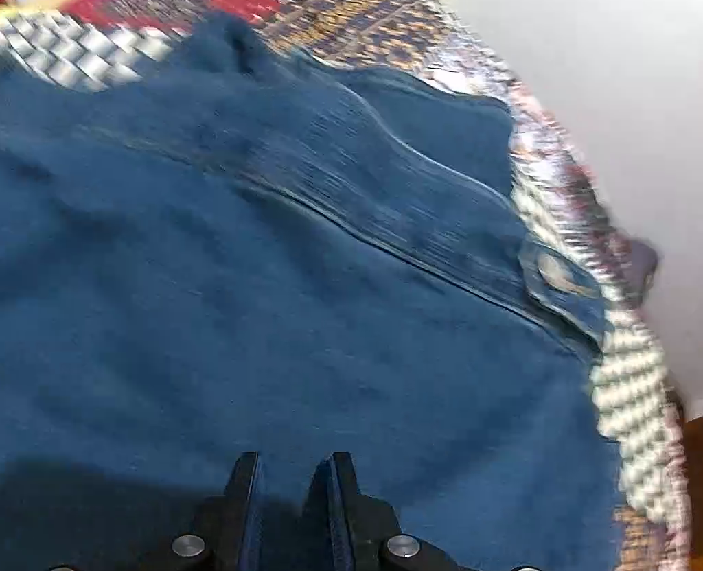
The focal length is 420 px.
how far behind the denim garment at (x=154, y=269), depth-wise, is the surface at (x=102, y=96)?
(a) 0.022m
(b) 0.047m
(a) 0.022m
Report the depth value at the surface at (x=191, y=467).
(a) 0.102m
(b) 0.069m
(a) 0.102m
Camera distance of the surface at (x=192, y=226)?
(a) 0.127m
(b) 0.235m
(a) 0.127m
distance the denim garment at (x=154, y=269) and the surface at (x=102, y=96)
(a) 0.042m
(b) 0.413m
(c) 0.193m
(d) 0.091m
(d) 0.091m
How far is the surface at (x=580, y=432) from where the picture was taken?
(a) 0.262m
(b) 0.414m
(c) 0.165m
(c) 0.165m
distance from camera to the surface at (x=193, y=443)?
(a) 0.105m
(b) 0.060m
(a) 0.105m
Any idea how far the surface at (x=192, y=226) is from the surface at (x=580, y=432)?
(a) 0.182m
(b) 0.125m
(a) 0.182m
